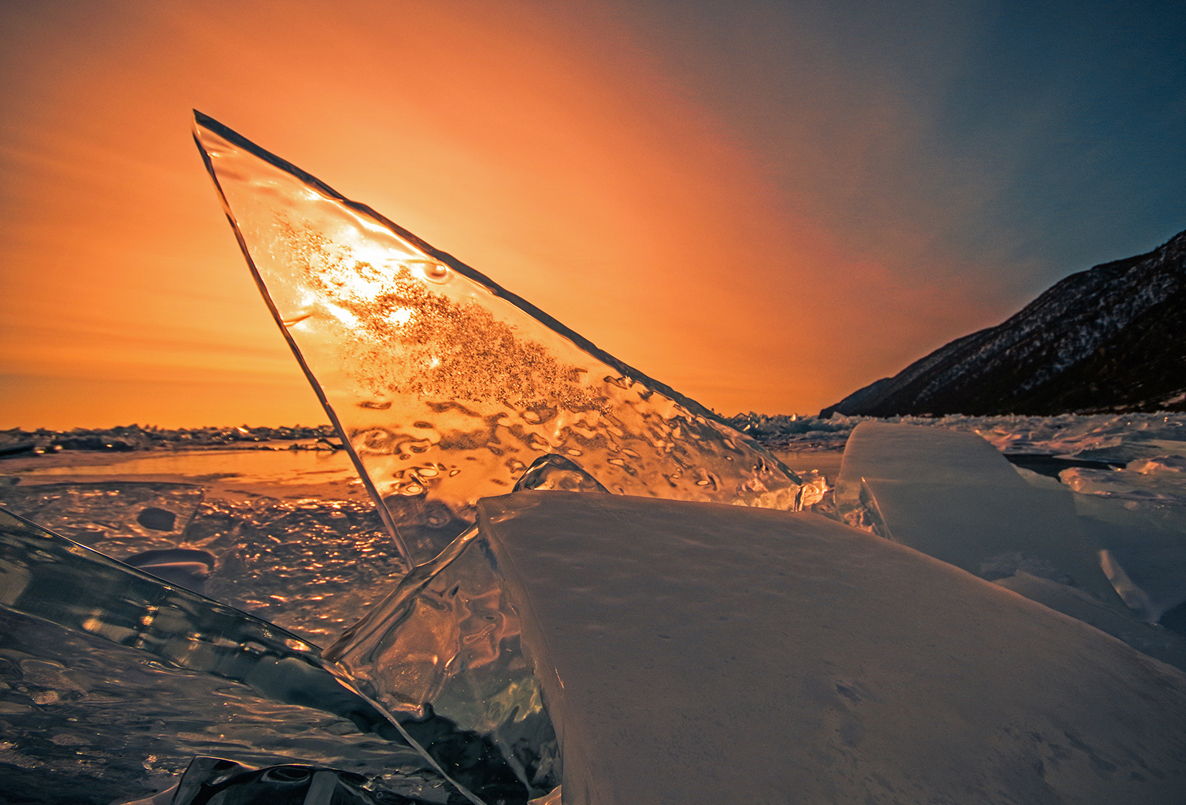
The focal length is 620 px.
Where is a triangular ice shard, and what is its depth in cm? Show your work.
Location: (460, 359)
Edge pixels: (195, 136), (792, 506)
Span in pixels = √((792 − 195)² + (506 − 136)²) = 702 px
Physical span ≈ 90.0 cm
Distance from the camera = focal length × physical span / span in pixels = 620 × 90.0 / 702 = 79.5 cm
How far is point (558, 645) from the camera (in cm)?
42.0
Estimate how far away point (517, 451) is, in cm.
81.0
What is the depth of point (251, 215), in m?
0.77
